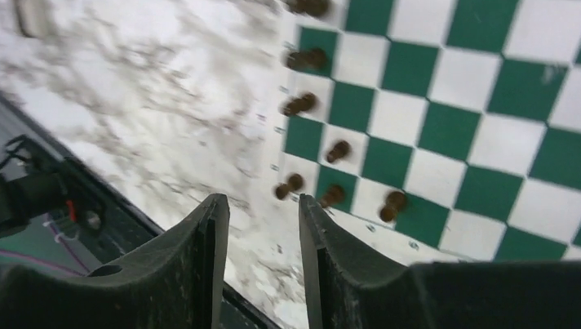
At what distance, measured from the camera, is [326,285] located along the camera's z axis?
0.075 metres

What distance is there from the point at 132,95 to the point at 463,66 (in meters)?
0.347

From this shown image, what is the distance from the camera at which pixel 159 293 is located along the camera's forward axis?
64 millimetres

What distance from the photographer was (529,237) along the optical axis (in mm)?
254

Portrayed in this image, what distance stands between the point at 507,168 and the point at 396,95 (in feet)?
0.295

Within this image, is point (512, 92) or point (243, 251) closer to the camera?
point (512, 92)

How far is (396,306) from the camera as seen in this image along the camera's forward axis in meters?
0.042

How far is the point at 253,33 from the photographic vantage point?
0.310 m

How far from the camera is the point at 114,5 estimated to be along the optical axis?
14.97 inches

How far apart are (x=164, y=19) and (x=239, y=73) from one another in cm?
10.5

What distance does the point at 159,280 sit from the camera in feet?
0.211

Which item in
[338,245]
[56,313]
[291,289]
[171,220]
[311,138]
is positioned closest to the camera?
[56,313]

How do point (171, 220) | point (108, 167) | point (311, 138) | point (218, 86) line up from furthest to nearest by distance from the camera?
1. point (108, 167)
2. point (171, 220)
3. point (218, 86)
4. point (311, 138)

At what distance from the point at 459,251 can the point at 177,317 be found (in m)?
0.259

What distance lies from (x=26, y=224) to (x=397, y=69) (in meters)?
0.511

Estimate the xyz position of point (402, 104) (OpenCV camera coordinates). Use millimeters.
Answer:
(84, -45, 267)

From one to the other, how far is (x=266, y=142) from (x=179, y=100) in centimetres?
11.5

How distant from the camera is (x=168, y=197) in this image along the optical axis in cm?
43.1

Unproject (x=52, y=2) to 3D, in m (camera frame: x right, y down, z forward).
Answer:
(-0.305, -0.207, 0.431)

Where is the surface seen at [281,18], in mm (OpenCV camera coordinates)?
(-7, -122, 292)

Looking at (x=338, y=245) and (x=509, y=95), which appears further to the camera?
(x=509, y=95)

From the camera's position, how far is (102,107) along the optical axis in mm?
443
